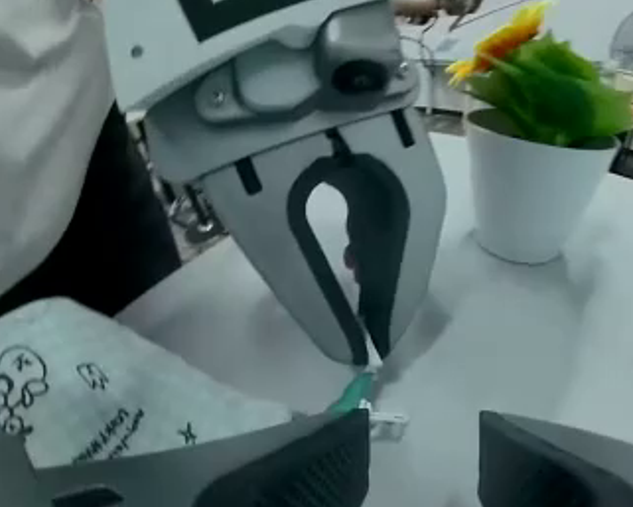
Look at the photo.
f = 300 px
- From the pouch near (357, 389), how far is the spot at (543, 64) in millimetres?
- 179 millimetres
- Measure how much further back the spot at (592, 32) is relative to the spot at (286, 66). Answer in millimetres.
- 1292 millimetres
- In the actual world, the spot at (515, 407) is how far from the spot at (286, 66) in millimetres?
- 182 millimetres
- Which is the more distant of the spot at (314, 133) and the spot at (334, 387)?
- The spot at (334, 387)
- How distant is the spot at (592, 32) from the spot at (314, 133) in millimetres?
- 3047 millimetres
- Please tell me the depth of the spot at (221, 306) as seen from the camera. Answer in millimetres.
- 215 millimetres
- Determine whether the pouch near (357, 389) is located at a distance greater than 300 millimetres from the camera. Yes or no?
- No
